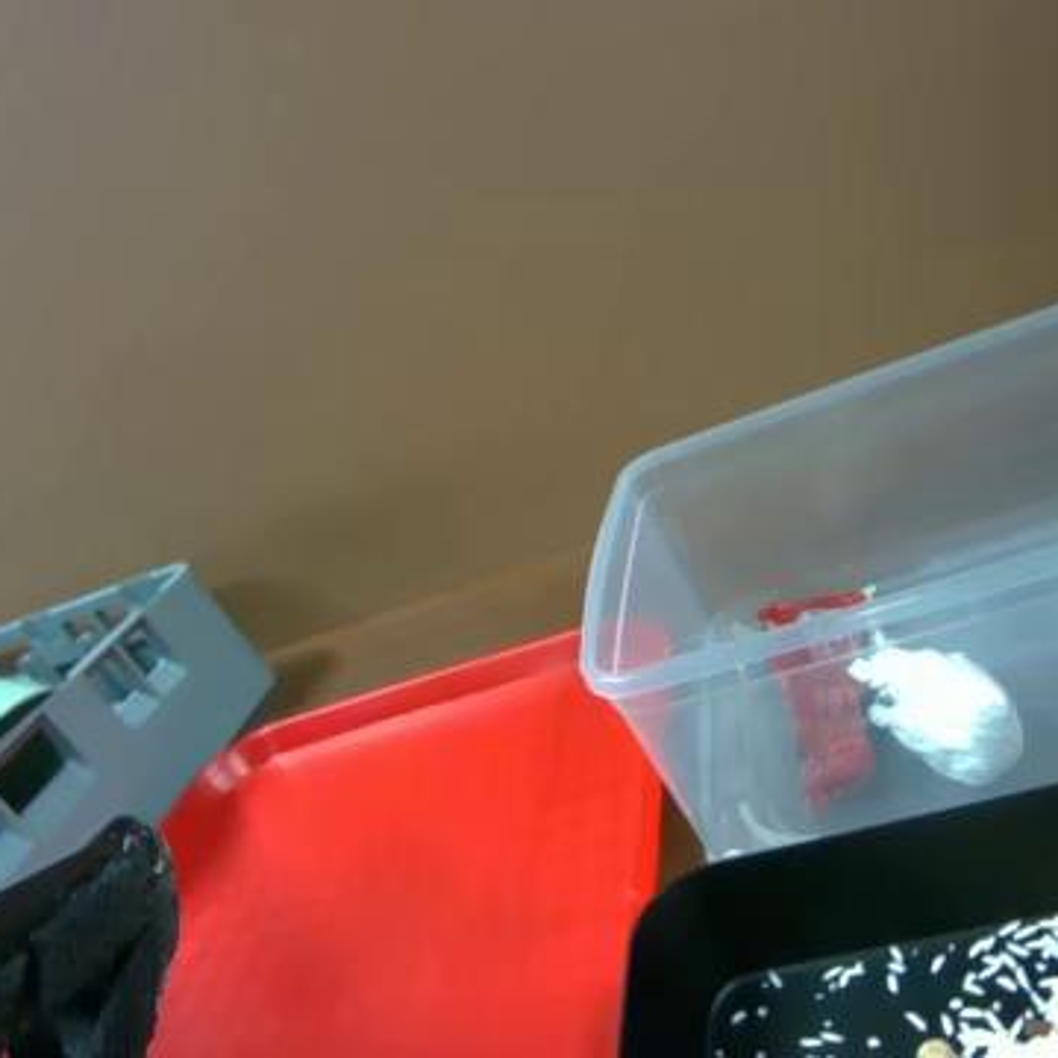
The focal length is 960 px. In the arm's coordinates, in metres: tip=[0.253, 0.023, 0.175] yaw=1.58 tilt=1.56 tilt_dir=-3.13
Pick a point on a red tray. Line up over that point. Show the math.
Red tray: pixel (415, 836)
Spot straight below the gripper: below the picture
Error right in the picture ≈ -0.185 m
Error up in the picture ≈ 0.263 m
Picture right, in the arm's axes = (cos(yaw), sin(yaw)) = (cos(1.58), sin(1.58)) = (-0.009, 1.000)
Picture up, in the arm's axes = (-sin(yaw), cos(yaw)) = (-1.000, -0.009)
Move = error right × picture right + error up × picture up = -0.185 × (-0.009, 1.000) + 0.263 × (-1.000, -0.009) = (-0.261, -0.187) m
Goal = tip + move = (0.253, 0.023) + (-0.261, -0.187) = (-0.008, -0.164) m
Length of the move = √((-0.261)² + (-0.187)²) = 0.321 m
Lined up to begin with (within 0.02 m)? 0.321 ≥ 0.02, so no
